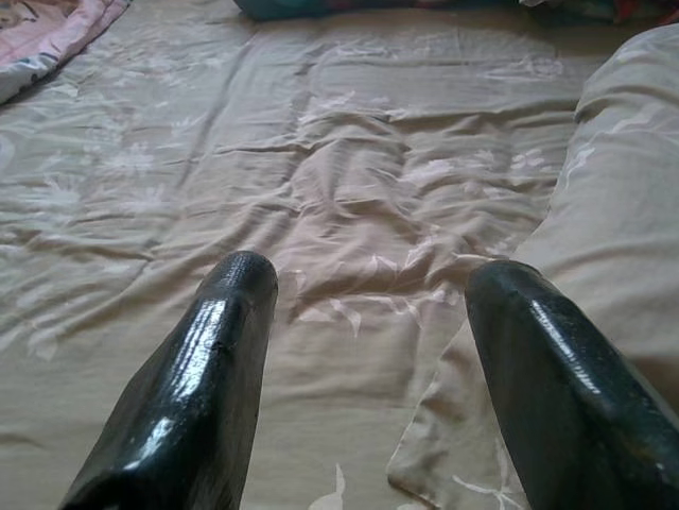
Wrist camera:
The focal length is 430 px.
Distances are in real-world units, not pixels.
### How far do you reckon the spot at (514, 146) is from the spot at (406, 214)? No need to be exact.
Between the spot at (514, 146) and the spot at (406, 214), the distance is 214 millimeters.

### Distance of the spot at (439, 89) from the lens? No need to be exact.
Measured from the camera, the spot at (439, 89) is 695 millimeters away.

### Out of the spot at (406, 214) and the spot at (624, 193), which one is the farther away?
Comparing how far the spot at (406, 214) and the spot at (624, 193) are from the camera, the farther is the spot at (406, 214).

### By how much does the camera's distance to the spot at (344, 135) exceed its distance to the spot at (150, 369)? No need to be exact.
Subtracting the depth of the spot at (150, 369) from that of the spot at (344, 135) gives 557 millimeters.

